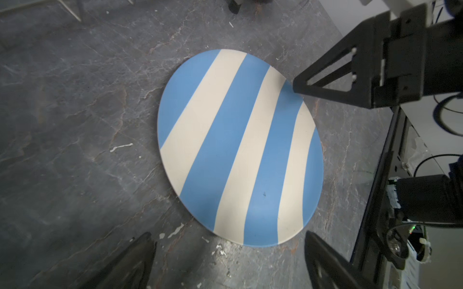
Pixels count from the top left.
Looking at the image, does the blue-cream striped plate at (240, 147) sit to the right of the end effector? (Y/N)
Y
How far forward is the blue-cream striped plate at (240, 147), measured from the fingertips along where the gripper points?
Around 85 millimetres forward.
